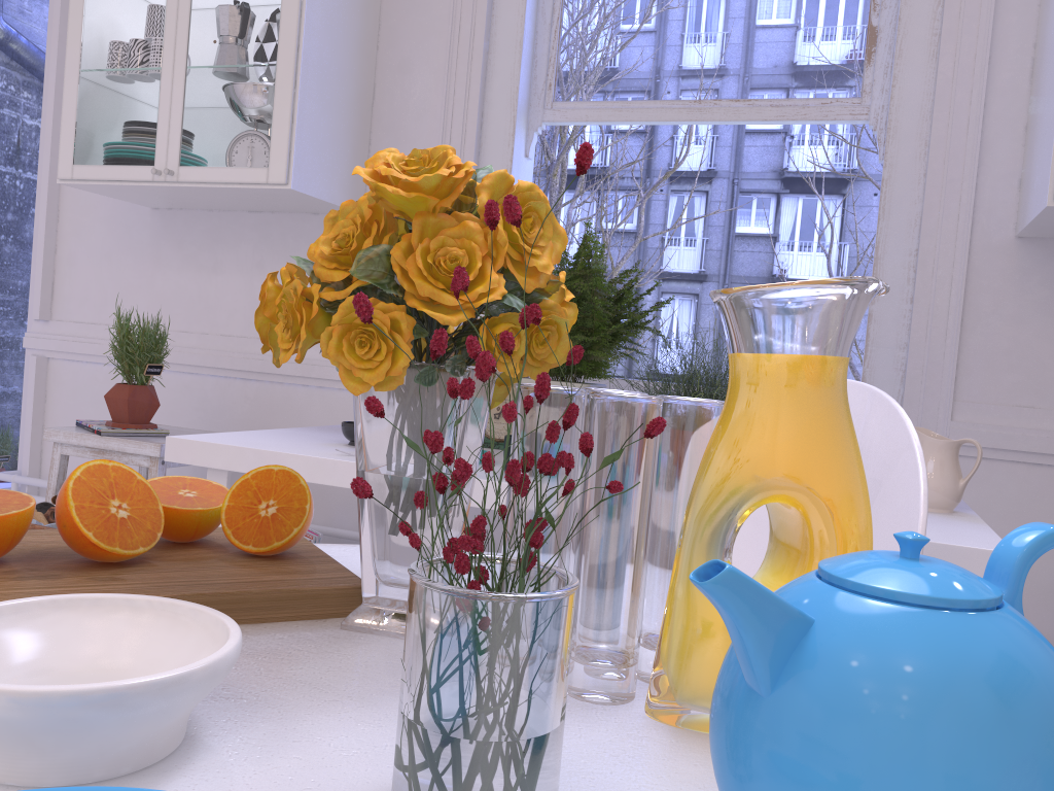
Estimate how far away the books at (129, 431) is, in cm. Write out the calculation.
Edges: (77, 426), (169, 432)
True size ~ 26.1 cm
Size in pixels = sqrt((169 - 77)**2 + (432 - 426)**2) = 92 px
Focal length ~ 910 px
Depth = focal length * true size / size in pixels = 910 * 26.1 / 92 = 258.2 cm
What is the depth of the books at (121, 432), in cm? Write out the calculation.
Edges: (76, 426), (169, 433)
True size ~ 26.2 cm
Size in pixels = sqrt((169 - 76)**2 + (433 - 426)**2) = 93 px
Depth = focal length * true size / size in pixels = 910 * 26.2 / 93 = 256.4 cm
